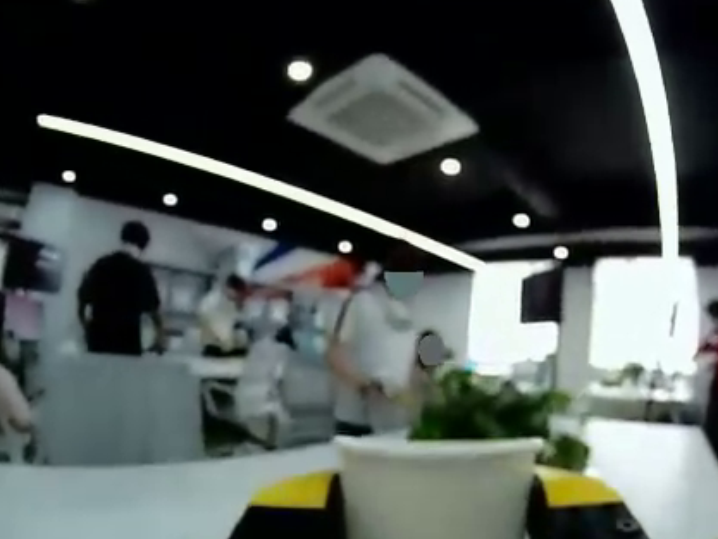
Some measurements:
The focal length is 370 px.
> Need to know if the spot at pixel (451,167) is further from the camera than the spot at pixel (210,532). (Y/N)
Y
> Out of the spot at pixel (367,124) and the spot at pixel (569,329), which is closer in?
spot at pixel (367,124)
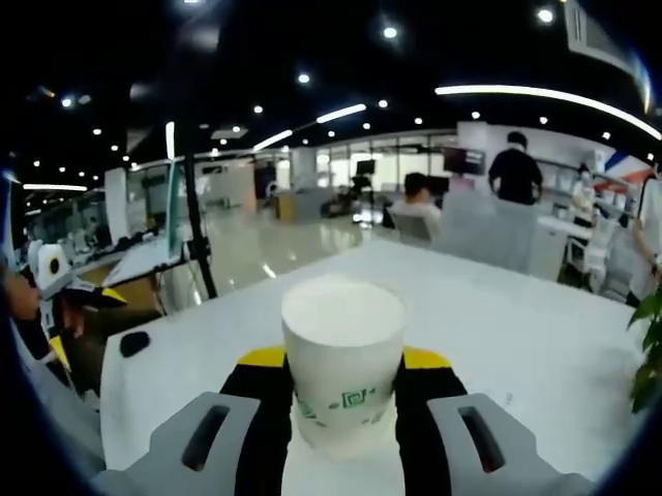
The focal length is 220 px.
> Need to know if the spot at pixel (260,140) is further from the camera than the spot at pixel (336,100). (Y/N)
Y
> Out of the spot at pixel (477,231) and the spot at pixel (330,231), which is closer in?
spot at pixel (477,231)
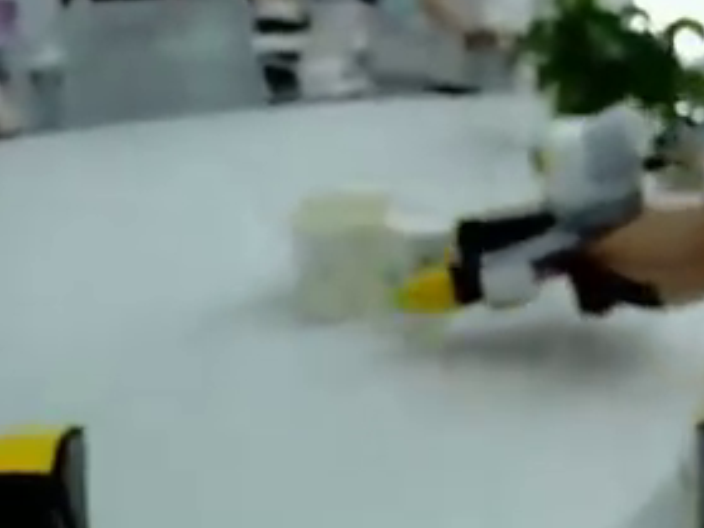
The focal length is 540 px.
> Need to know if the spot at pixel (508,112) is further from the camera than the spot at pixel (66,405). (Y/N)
Y
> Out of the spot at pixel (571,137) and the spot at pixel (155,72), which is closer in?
spot at pixel (571,137)
